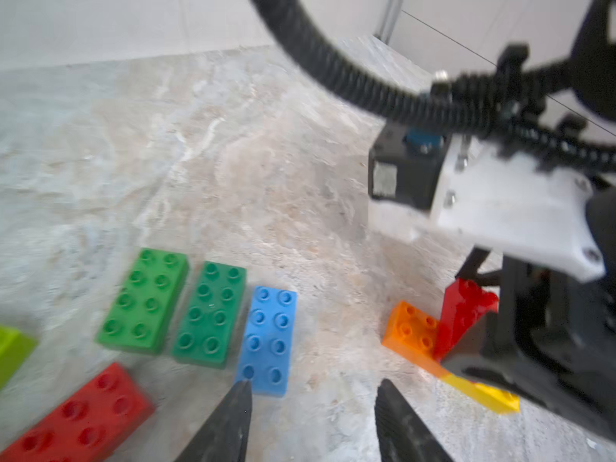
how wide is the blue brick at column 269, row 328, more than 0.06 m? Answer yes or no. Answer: no
